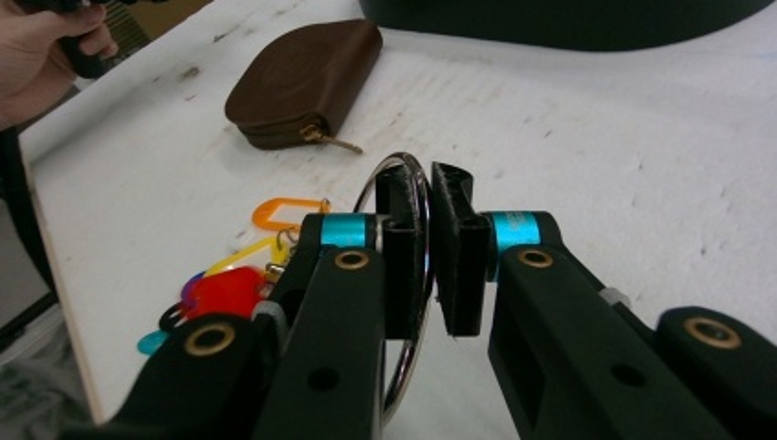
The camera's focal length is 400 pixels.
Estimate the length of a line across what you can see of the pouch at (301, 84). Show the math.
Actual size ≈ 8.5 cm
Endpoints: (237, 83), (362, 86)
Size in pixels = √((362 - 237)² + (86 - 83)²) = 125 px
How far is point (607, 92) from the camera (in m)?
0.19
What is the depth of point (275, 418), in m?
0.04
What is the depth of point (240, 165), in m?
0.26
